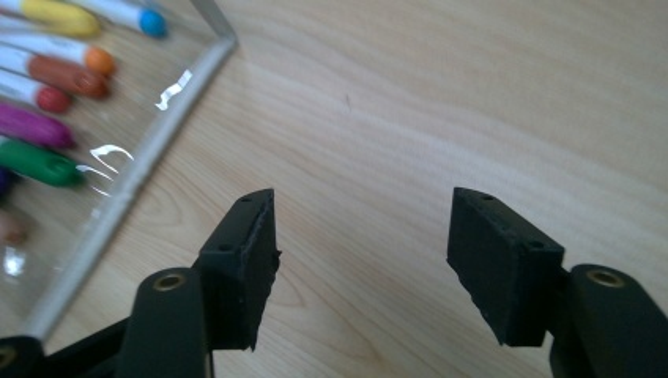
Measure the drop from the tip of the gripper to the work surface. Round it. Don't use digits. Two inches.
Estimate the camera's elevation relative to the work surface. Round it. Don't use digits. Six inches.
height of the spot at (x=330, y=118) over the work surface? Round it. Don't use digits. Zero inches.
